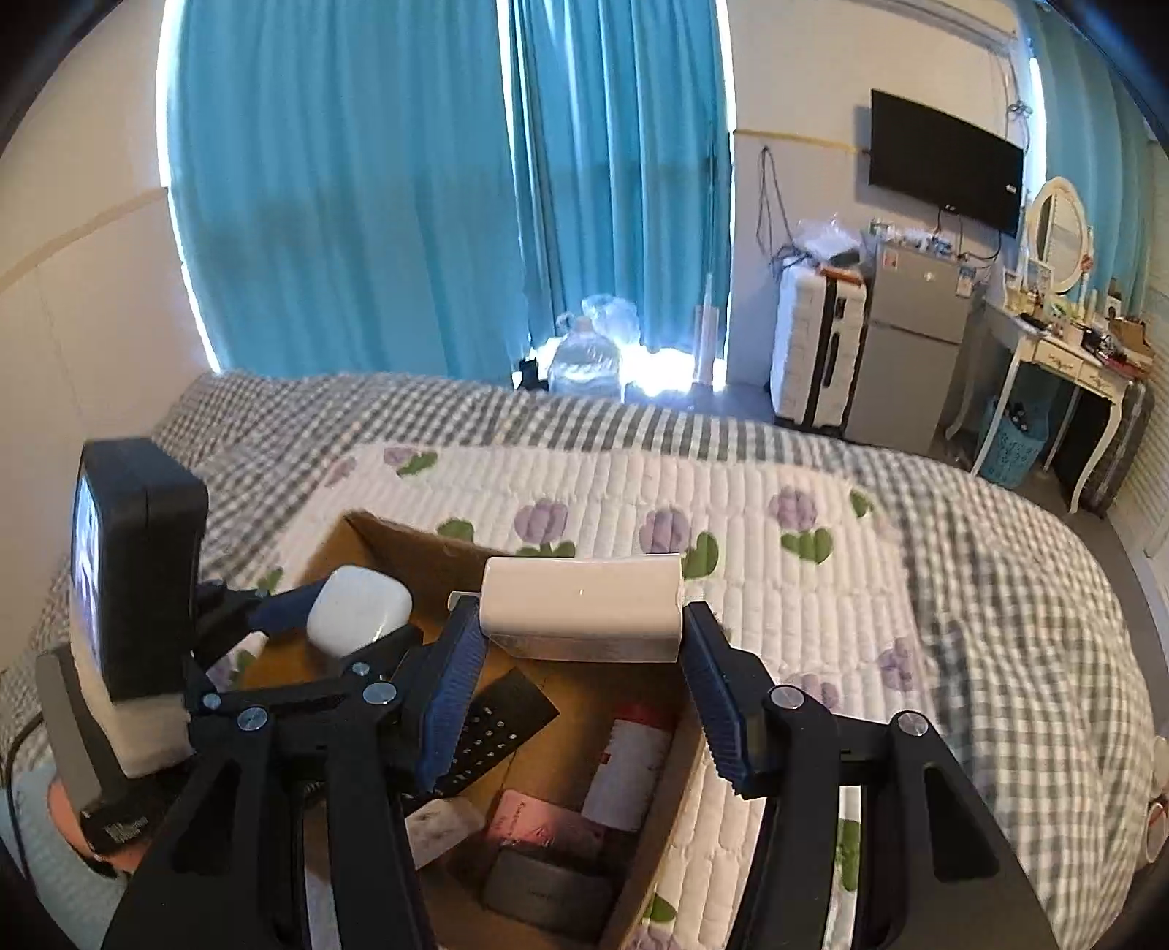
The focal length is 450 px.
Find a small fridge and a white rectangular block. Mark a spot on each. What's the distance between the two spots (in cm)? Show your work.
Small fridge: pixel (906, 351), depth ≈ 124.2 cm
White rectangular block: pixel (581, 606), depth ≈ 10.7 cm
Offset in the image plane ≈ 126.1 cm
Depth offset = 124.2 - 10.7 = 113.5 cm
Distance = √(offset in the image plane² + depth offset²) = √(126.1² + 113.5²) = 169.7 cm
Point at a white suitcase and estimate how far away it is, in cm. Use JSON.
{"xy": [815, 351], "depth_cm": 136.4}
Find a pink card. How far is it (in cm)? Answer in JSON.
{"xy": [541, 822], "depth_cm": 20.9}
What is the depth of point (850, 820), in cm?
16.7
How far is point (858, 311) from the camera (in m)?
1.215
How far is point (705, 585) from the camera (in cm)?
31.2
